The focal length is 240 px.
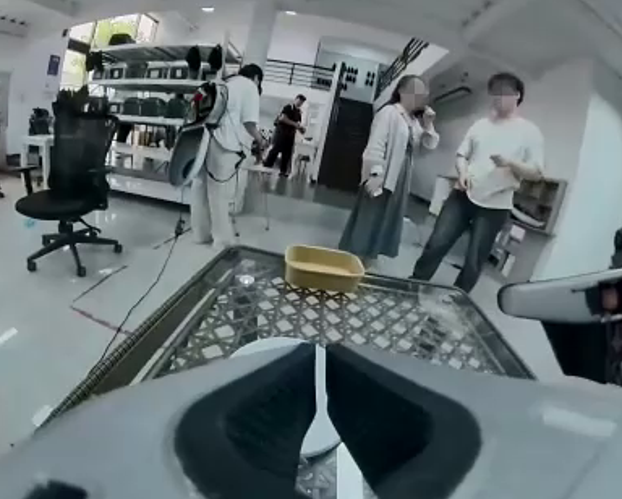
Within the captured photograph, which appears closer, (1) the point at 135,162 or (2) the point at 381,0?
(2) the point at 381,0

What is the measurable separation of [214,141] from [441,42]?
2.909 meters

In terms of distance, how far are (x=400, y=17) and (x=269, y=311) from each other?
340.5cm

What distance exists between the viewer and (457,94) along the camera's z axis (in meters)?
3.609

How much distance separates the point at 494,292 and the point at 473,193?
58.97 inches

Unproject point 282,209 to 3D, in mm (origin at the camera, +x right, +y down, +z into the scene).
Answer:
(-356, -493, 3003)

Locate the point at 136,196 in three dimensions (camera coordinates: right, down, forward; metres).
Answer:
(-2.241, -0.632, 2.721)

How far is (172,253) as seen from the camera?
175.9cm

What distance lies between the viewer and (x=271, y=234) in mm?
2486

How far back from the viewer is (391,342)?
1.297ft

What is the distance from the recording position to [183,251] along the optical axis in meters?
1.814

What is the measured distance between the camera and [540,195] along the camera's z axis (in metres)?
2.159

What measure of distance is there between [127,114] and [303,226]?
2511 millimetres

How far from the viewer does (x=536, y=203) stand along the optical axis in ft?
7.230

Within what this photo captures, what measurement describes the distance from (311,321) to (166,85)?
9.395 ft

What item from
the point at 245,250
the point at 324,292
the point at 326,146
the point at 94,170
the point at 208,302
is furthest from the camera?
the point at 326,146

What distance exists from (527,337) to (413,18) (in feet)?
11.538

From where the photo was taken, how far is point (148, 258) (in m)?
1.631

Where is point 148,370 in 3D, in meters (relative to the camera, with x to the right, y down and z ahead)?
(-0.197, 0.151, 0.256)

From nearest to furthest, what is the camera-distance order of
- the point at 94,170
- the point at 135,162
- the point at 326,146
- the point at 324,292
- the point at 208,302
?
the point at 208,302 < the point at 324,292 < the point at 94,170 < the point at 135,162 < the point at 326,146

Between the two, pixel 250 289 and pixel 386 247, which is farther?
pixel 386 247

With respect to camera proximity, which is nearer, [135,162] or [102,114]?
[102,114]

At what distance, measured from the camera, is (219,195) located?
68.09 inches
